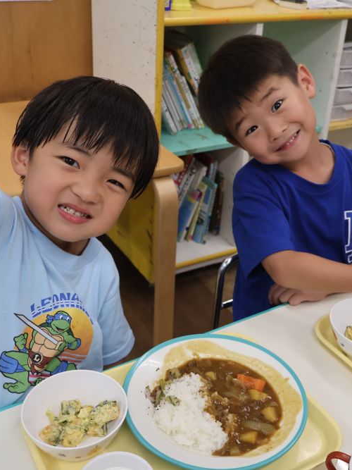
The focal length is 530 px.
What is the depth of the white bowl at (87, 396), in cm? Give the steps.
Edges: (20, 414), (126, 414)
Actual span: about 15.6 cm
Span in pixels = 126 - 20 = 106 px
Distance from the camera = focal length * actual span / span in pixels = 530 * 15.6 / 106 = 78.0 cm
